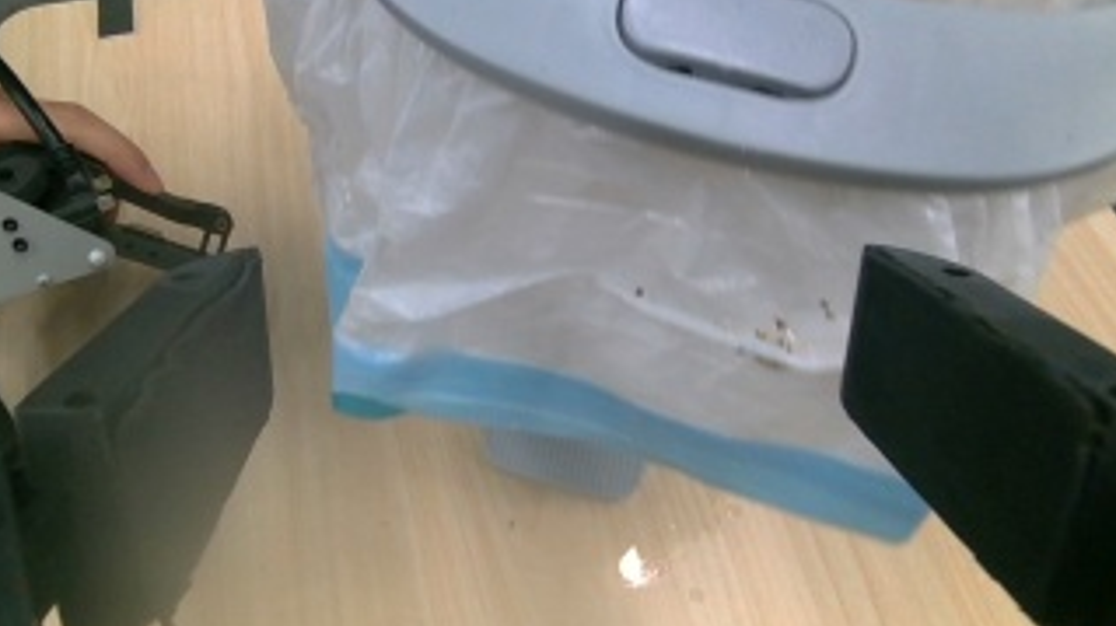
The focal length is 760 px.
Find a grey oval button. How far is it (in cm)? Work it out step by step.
Location: (746, 36)
Endpoints: (621, 4), (852, 61)
Span in pixels = sqrt((852 - 621)^2 + (61 - 4)^2) = 238 px
Physical span: about 4.1 cm
Depth = focal length * physical span / span in pixels = 760 * 4.1 / 238 = 13.1 cm
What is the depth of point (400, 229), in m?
0.164
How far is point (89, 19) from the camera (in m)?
0.465
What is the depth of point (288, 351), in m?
0.363
